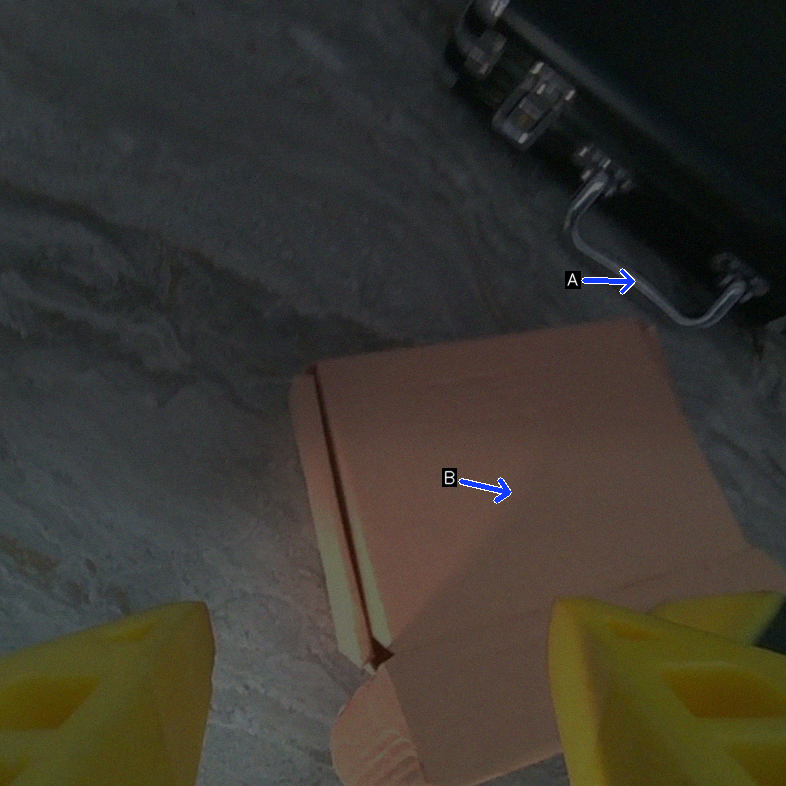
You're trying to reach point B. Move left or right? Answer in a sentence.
I'd say right.
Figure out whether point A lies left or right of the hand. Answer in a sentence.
For point A, it's right.
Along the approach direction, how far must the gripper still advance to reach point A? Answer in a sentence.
Point A is 26.5 cm ahead.
